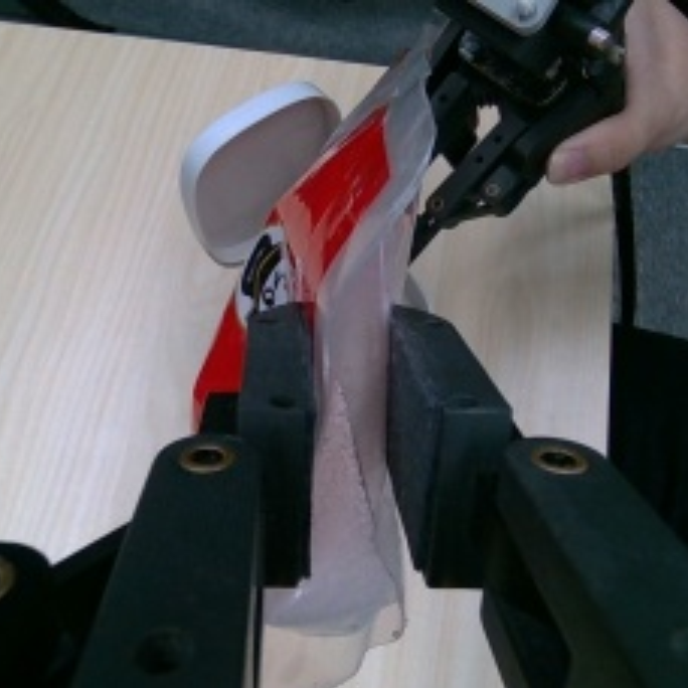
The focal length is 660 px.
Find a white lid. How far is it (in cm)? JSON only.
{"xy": [254, 152], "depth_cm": 26.0}
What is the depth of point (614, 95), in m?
0.250
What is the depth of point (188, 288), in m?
0.426
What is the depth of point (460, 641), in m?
0.336
